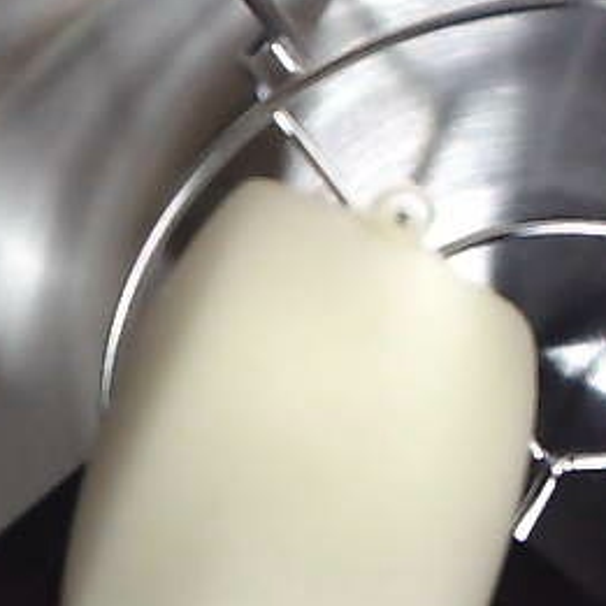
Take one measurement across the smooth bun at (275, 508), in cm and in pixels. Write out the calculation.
Actual span: about 3.4 cm
Opposite edges: (95, 452), (499, 578)
Span in the image = sqrt((499 - 95)^2 + (578 - 452)^2) = 423 px
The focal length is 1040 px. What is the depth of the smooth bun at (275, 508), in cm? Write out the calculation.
Depth = focal length * actual span / span in the image = 1040 * 3.4 / 423 = 8.4 cm
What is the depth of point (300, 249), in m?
0.086
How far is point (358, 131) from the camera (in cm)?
13.9
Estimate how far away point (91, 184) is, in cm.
13.3
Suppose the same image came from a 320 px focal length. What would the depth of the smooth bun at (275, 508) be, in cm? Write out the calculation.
Depth = focal length * actual span / span in the image = 320 * 3.4 / 423 = 2.6 cm
